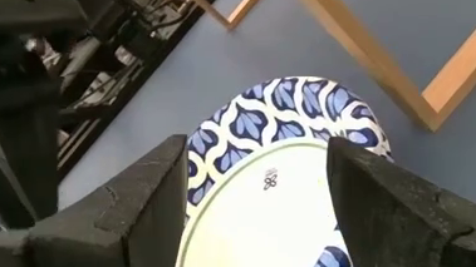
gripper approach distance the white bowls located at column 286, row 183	13.1 cm
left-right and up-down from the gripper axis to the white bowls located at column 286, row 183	right: 3.3 cm, then down: 10.0 cm
